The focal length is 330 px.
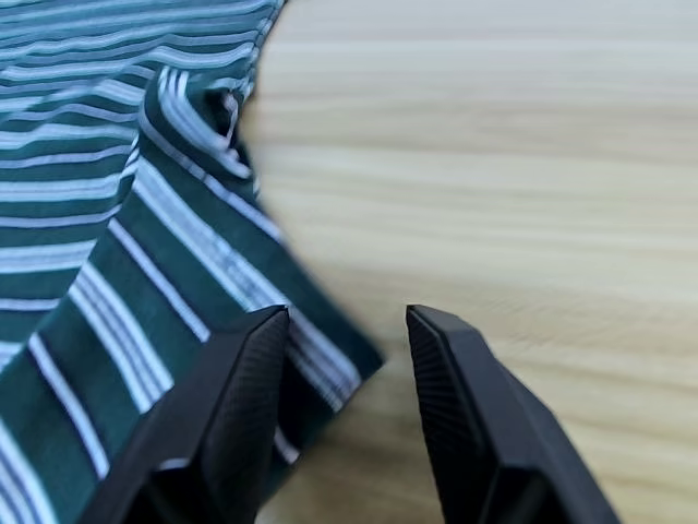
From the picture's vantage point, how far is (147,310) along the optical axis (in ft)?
0.36

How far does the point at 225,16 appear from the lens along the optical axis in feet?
0.64

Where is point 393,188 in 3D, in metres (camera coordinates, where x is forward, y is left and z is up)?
(0.124, -0.017, 0.035)

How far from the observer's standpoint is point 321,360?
0.327 ft

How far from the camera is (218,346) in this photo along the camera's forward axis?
7.3cm

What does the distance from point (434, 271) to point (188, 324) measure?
3.23 inches

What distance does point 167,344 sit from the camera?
106mm

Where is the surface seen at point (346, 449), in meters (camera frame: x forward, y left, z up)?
(0.090, 0.001, -0.045)

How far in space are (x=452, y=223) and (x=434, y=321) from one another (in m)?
0.04

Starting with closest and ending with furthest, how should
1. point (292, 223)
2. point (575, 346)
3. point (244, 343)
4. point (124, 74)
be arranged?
point (244, 343) → point (575, 346) → point (292, 223) → point (124, 74)

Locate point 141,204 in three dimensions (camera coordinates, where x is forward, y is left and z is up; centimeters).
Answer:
(12.8, 8.0, 3.0)

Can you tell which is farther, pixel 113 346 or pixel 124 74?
pixel 124 74

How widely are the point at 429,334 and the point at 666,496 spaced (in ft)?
0.23

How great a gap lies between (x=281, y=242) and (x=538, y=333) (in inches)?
3.42

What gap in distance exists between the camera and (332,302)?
0.11 metres

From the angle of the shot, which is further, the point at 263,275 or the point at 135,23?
the point at 135,23

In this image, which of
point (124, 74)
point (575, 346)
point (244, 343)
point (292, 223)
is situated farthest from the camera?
point (124, 74)

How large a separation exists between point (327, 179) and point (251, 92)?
0.230ft

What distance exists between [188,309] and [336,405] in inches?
2.32

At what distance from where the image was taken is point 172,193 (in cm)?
13.0

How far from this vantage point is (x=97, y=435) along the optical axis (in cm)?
9.4

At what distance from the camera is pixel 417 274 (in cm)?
10.7

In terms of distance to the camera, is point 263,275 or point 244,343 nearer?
point 244,343
